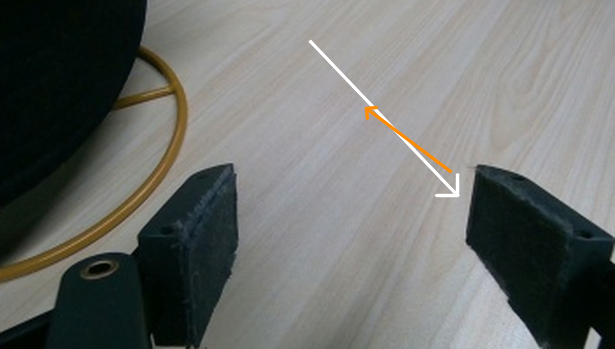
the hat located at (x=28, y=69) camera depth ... 12 centimeters.
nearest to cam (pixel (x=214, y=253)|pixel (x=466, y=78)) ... Pixel (x=214, y=253).
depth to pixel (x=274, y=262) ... 16 centimeters.
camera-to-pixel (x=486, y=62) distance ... 24 centimeters.
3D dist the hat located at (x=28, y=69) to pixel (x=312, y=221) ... 12 centimeters.
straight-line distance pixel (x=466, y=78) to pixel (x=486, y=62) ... 2 centimeters.
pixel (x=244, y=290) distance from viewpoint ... 15 centimeters.
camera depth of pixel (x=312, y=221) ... 17 centimeters.
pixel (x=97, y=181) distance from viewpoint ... 18 centimeters.
